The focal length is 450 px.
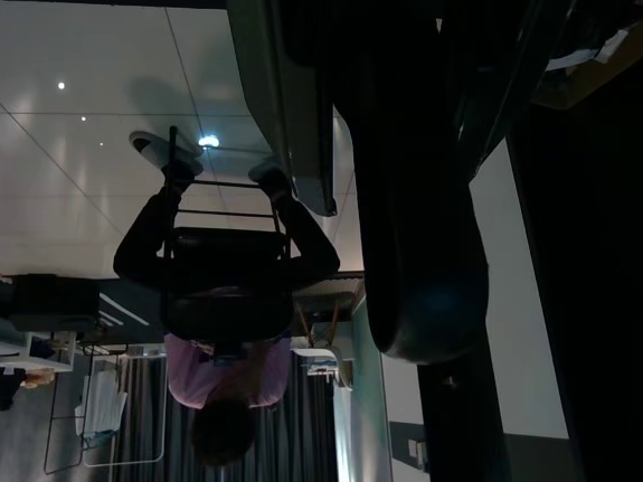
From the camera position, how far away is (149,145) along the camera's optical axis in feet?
4.22

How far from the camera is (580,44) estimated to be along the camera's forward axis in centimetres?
86.4

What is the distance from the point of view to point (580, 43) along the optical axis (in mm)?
862

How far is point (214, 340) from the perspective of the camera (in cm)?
116.0

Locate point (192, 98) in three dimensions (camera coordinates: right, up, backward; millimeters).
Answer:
(-333, 367, -1177)

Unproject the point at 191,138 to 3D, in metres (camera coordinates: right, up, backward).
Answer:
(-0.379, 0.299, -1.326)

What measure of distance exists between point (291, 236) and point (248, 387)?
1.532 feet

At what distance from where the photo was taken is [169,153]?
1.27 meters

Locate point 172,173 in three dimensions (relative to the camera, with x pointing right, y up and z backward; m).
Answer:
(-0.424, 0.190, -1.291)

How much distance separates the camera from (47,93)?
111.2 cm

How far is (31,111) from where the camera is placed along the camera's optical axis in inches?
45.79

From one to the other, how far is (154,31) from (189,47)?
0.08 meters

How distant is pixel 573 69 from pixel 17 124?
1.41 meters

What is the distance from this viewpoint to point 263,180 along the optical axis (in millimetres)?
1428

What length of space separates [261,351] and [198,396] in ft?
0.73

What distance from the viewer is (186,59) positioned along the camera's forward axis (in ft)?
3.46
